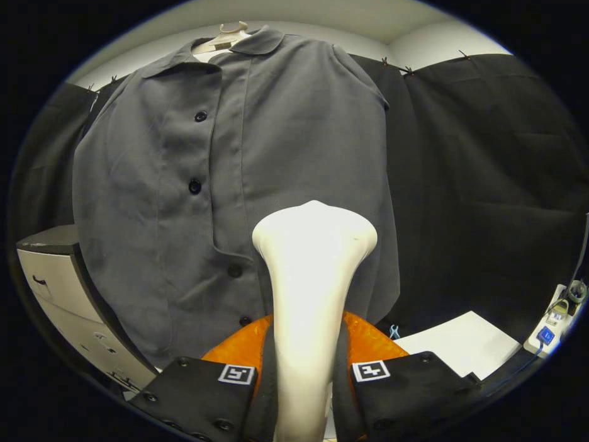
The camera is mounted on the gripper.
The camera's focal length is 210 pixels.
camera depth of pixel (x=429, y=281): 92.7 centimetres.
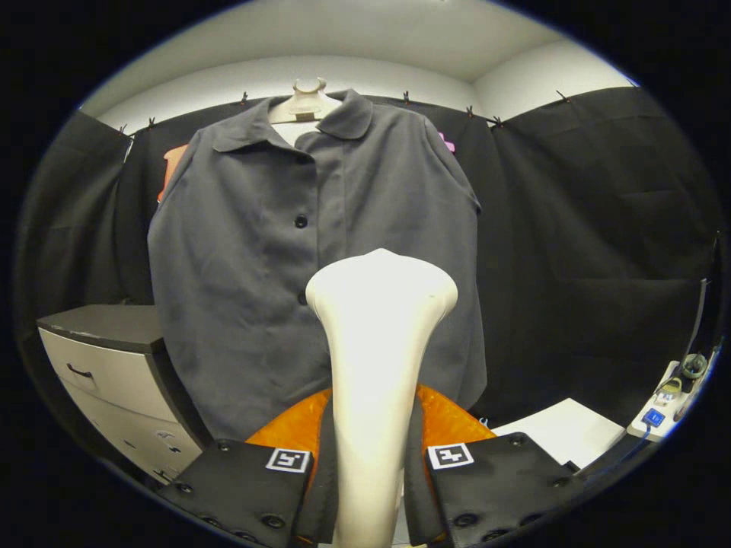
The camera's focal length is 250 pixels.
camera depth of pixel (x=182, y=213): 25.8 centimetres.
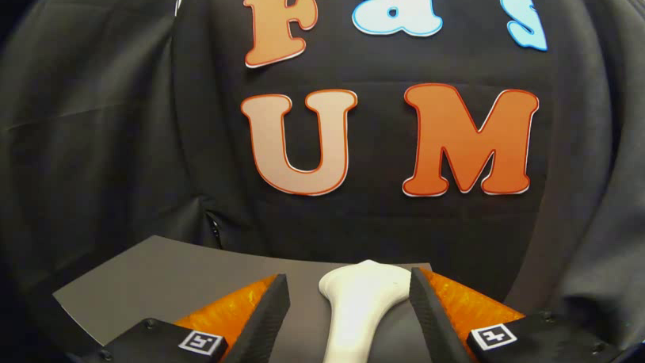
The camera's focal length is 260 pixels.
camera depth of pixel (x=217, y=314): 9.7 centimetres.
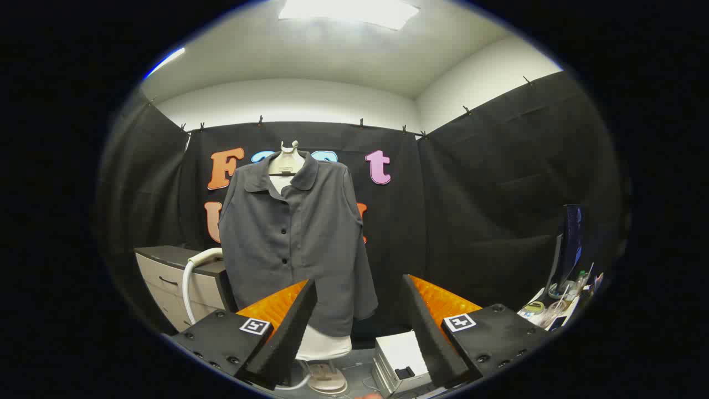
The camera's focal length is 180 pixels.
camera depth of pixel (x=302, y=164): 56.6 centimetres.
